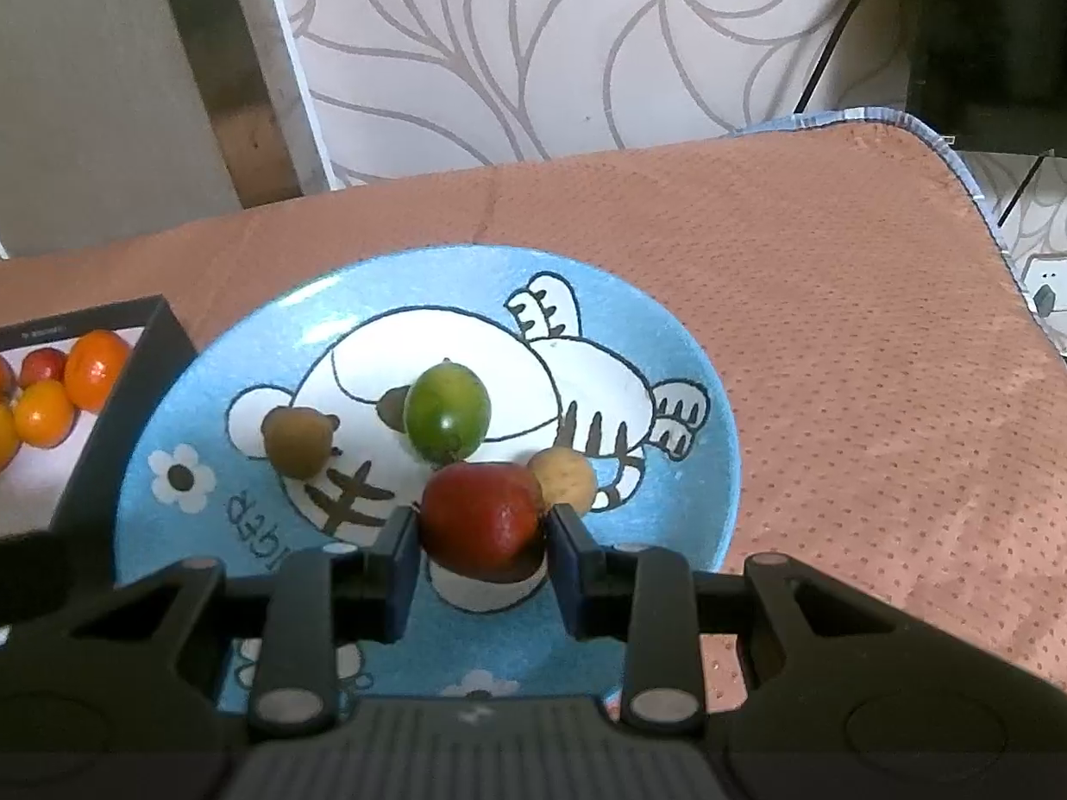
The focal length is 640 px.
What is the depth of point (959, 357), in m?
0.222
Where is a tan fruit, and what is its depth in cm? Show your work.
Location: (564, 482)
Edges: (553, 448), (580, 514)
Size in the image = √((580 - 553)² + (514 - 448)²) = 71 px
Actual size ≈ 2.2 cm
Depth = focal length × actual size / size in the image = 640 × 2.2 / 71 = 19.8 cm
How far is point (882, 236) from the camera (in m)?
0.292
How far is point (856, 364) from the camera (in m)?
0.231
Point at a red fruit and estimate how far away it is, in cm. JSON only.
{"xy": [480, 521], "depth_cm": 13.5}
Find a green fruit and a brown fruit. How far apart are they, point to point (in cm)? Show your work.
Green fruit: at (448, 411), depth ≈ 21.3 cm
Brown fruit: at (297, 444), depth ≈ 21.9 cm
Gap in the image plane ≈ 5.5 cm
Depth gap = 21.9 - 21.3 = 0.6 cm
Straight-line distance = √(gap in the image plane² + depth gap²) = √(5.5² + 0.6²) = 5.5 cm
